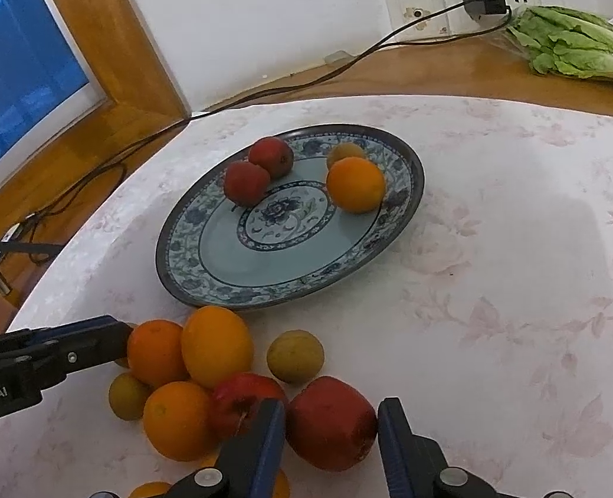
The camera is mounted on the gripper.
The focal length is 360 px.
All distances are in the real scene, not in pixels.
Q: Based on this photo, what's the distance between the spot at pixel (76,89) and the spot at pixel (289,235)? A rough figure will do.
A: 24 inches
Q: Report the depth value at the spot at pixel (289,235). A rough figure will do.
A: 9 inches
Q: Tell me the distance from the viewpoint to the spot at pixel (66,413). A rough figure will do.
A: 7 inches
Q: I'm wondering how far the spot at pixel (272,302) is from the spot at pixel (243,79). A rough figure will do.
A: 18 inches
